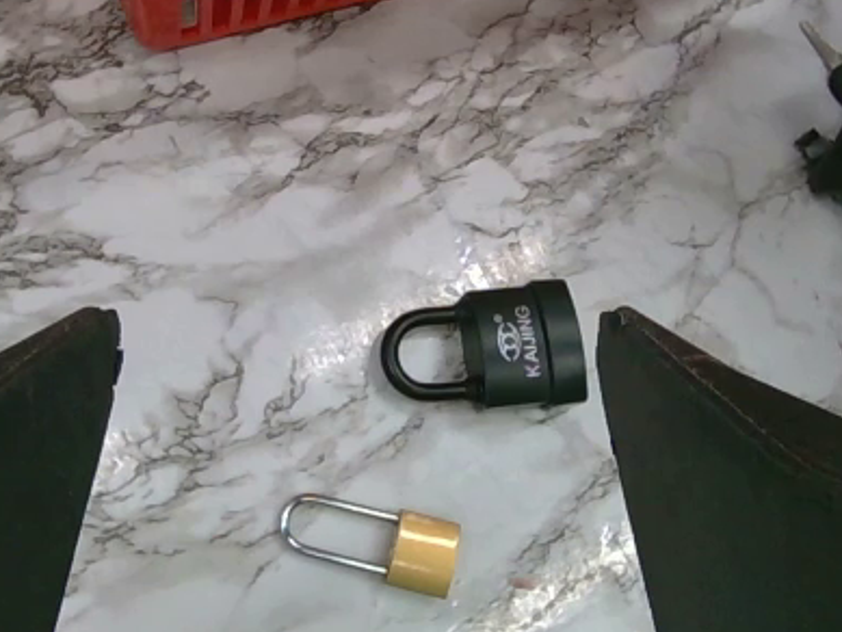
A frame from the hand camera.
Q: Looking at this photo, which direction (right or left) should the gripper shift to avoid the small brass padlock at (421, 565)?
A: left
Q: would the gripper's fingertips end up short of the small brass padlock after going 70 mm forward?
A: nope
